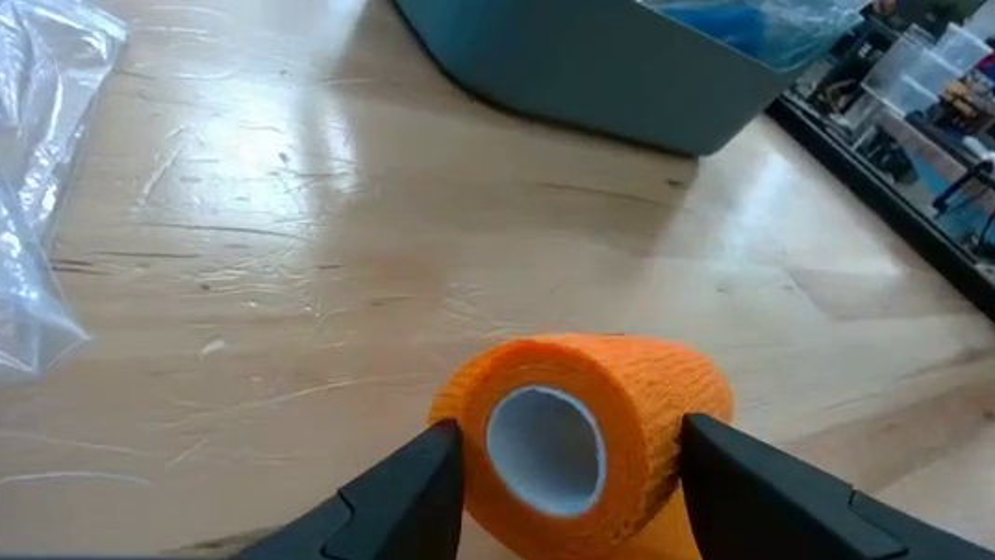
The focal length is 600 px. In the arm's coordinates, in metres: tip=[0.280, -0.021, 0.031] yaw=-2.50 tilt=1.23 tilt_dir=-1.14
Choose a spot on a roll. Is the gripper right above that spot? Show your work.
Roll: pixel (569, 405)
Spot straight below the gripper: (565, 443)
Offset right in the image ≈ -0.004 m
Offset up in the image ≈ 0.001 m
Image right, in the arm's axes = (cos(yaw), sin(yaw)) = (cos(-2.50), sin(-2.50)) = (-0.801, -0.598)
Image up, in the arm's axes = (-sin(yaw), cos(yaw)) = (0.598, -0.801)
Move = offset right · image right + offset up · image up = -0.004 · (-0.801, -0.598) + 0.001 · (0.598, -0.801) = (0.004, 0.002) m
Goal = tip + move = (0.280, -0.021) + (0.004, 0.002) = (0.284, -0.019) m
Distance to move = √(0.004² + 0.002²) = 0.004 m
Lined up (within 0.02 m)? 0.004 < 0.02, so yes
